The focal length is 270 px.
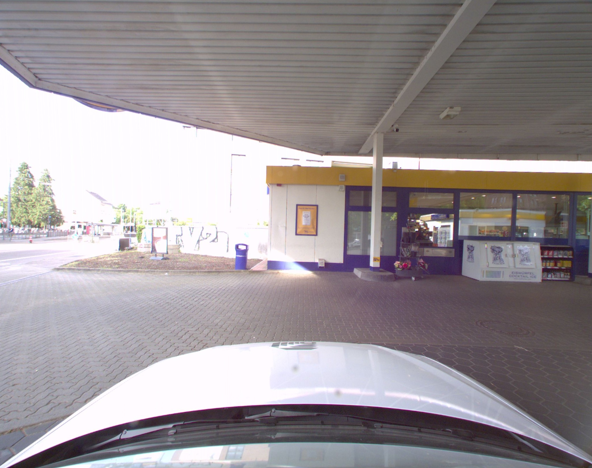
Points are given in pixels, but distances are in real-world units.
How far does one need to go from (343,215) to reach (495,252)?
467 cm

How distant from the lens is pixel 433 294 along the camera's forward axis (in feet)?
21.6

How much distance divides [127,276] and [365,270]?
8.00 metres

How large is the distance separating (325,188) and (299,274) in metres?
3.03

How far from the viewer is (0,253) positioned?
17.2 metres

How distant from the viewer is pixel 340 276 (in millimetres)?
8471

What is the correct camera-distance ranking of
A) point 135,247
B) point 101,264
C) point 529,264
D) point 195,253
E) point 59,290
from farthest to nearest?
1. point 135,247
2. point 195,253
3. point 101,264
4. point 529,264
5. point 59,290

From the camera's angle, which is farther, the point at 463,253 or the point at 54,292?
the point at 463,253

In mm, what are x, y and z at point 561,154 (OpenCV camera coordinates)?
(10209, -3034, 10779)

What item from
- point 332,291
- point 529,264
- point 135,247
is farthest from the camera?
point 135,247

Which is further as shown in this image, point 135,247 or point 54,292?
point 135,247

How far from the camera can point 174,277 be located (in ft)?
29.0

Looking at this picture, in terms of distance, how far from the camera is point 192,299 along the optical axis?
239 inches

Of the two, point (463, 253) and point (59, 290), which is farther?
point (463, 253)

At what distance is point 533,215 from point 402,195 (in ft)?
30.5

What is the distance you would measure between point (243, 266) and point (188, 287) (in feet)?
8.18

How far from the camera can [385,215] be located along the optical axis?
30.9ft

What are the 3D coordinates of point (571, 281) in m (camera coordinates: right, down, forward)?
(8.60, 1.45, 8.68)

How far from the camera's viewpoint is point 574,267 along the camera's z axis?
8901mm

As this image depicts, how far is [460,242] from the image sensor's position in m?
9.33

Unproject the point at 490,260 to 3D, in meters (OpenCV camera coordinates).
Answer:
(5.88, 0.80, 8.35)

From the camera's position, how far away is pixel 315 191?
9381 millimetres

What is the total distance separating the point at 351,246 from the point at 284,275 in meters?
2.55
